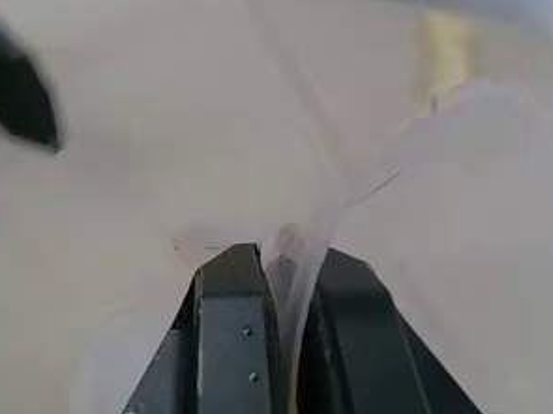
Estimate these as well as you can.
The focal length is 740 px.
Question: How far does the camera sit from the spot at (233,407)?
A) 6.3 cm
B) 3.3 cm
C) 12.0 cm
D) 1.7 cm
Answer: A)

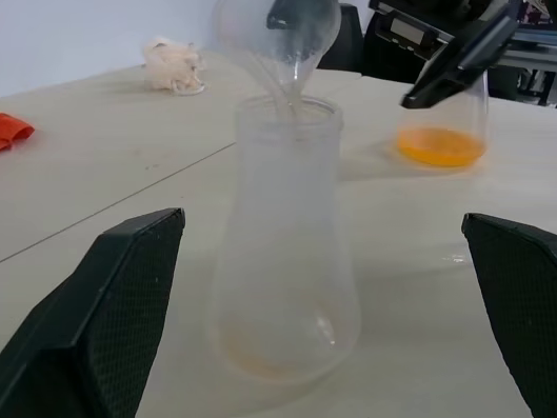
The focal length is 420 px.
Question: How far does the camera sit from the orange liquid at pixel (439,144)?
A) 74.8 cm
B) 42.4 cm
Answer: B)

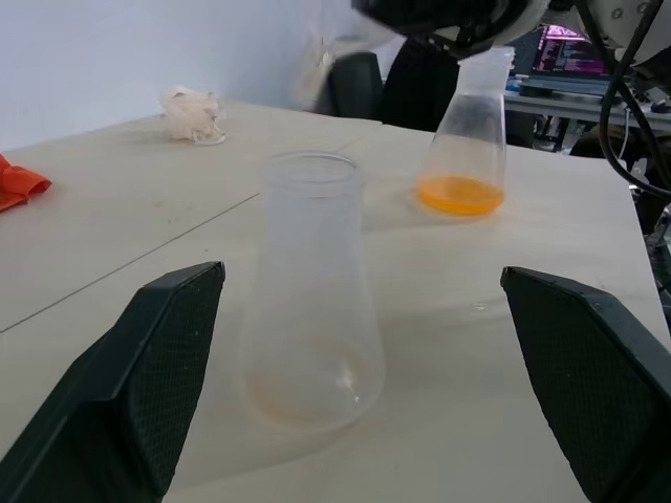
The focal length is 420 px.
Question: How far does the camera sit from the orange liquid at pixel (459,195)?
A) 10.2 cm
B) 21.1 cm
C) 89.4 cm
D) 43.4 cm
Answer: D)

